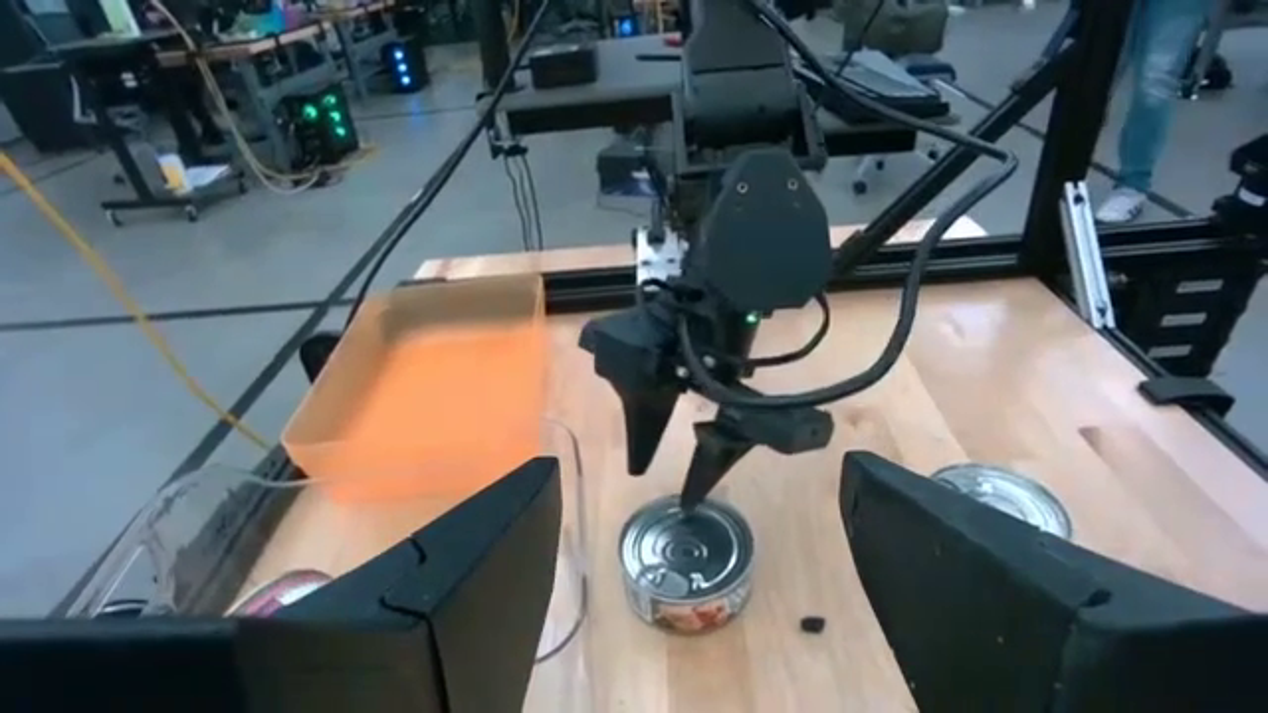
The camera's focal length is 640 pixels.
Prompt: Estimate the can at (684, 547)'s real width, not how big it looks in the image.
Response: 7.9 cm

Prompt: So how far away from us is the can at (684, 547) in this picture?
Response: 39.8 cm

